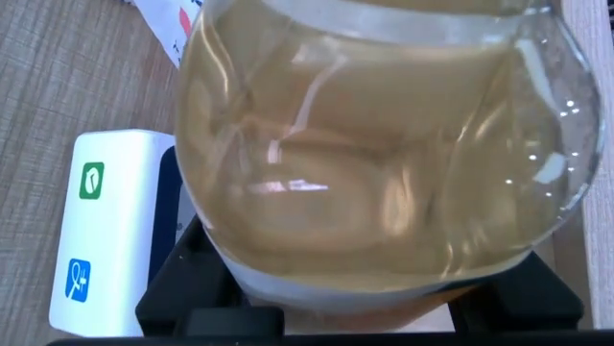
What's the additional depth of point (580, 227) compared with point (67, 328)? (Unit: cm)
5.5cm.
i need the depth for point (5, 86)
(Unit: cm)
14.7cm.
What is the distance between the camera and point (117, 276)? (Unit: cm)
14.0cm.
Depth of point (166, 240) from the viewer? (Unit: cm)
15.3cm.
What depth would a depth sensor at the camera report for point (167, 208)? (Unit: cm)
15.4cm.
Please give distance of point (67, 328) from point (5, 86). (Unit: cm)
11.9cm.
